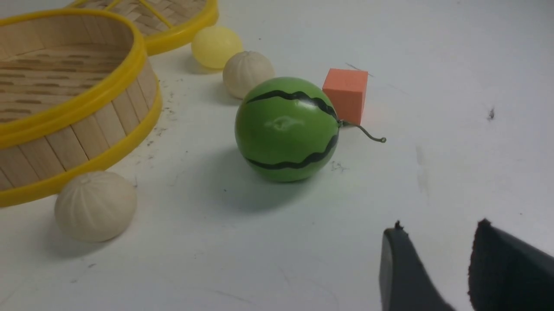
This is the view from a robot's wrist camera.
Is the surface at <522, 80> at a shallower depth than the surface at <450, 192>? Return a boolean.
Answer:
False
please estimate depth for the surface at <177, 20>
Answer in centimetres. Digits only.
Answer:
48
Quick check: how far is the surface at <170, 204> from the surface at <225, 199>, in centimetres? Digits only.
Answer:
4
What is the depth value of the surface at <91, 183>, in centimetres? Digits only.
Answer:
26
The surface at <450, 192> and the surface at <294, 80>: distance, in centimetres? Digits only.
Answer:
14
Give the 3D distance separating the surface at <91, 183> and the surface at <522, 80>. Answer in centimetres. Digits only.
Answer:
38
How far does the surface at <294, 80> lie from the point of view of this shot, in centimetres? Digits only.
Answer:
26
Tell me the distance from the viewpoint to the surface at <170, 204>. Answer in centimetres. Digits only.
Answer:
29
